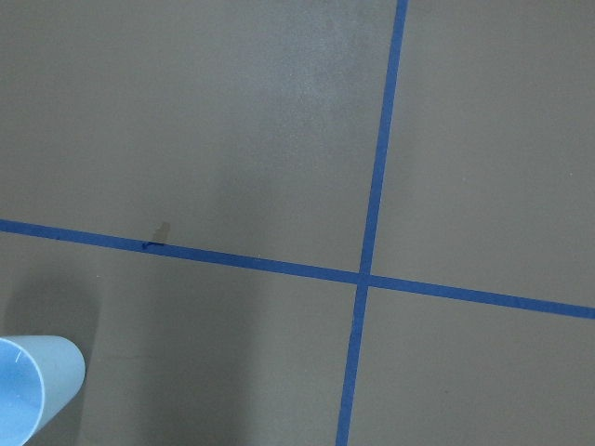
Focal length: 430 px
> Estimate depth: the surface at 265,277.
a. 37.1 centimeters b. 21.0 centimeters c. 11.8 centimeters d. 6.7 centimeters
a
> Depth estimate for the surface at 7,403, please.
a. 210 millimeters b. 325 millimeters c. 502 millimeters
b
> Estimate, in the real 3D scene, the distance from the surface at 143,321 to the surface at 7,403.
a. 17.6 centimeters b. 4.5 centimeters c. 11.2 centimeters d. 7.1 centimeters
c
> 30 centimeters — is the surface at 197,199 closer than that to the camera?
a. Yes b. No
b
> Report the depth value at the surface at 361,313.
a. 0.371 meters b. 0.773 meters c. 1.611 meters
a
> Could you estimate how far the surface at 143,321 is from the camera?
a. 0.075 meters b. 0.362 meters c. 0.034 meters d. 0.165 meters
b
